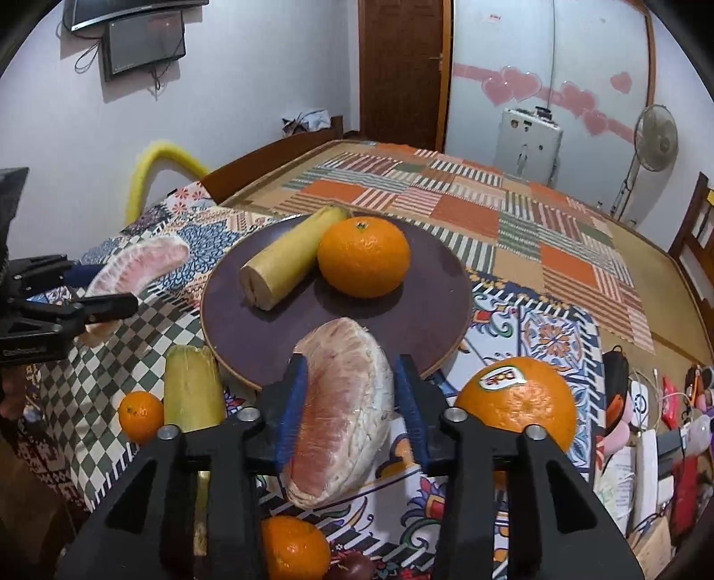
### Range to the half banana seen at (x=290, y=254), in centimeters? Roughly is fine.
~18 centimeters

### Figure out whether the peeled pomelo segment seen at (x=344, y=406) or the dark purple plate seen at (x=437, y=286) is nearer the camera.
The peeled pomelo segment

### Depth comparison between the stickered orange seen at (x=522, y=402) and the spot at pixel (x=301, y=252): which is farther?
The spot at pixel (x=301, y=252)

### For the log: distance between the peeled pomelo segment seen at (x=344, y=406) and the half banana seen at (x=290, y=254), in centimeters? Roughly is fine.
~12 centimeters

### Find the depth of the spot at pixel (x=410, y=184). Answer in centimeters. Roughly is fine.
~81 centimeters

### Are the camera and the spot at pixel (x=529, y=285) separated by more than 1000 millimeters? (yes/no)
No

